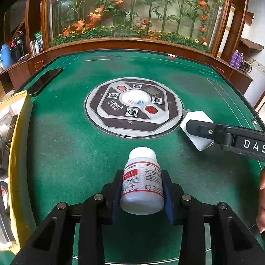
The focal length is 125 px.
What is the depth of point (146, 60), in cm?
39.7
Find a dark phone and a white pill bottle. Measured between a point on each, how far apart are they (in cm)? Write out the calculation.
Dark phone: pixel (46, 81), depth ≈ 25.1 cm
White pill bottle: pixel (142, 181), depth ≈ 9.0 cm
Gap in the image plane ≈ 34.0 cm
Depth gap = 25.1 - 9.0 = 16.1 cm
Distance = √(gap in the image plane² + depth gap²) = √(34.0² + 16.1²) = 37.6 cm
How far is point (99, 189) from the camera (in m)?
0.130
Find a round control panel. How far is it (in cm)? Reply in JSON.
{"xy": [133, 106], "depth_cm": 21.9}
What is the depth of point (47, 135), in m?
0.162
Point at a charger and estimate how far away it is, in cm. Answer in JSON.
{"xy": [200, 115], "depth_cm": 16.1}
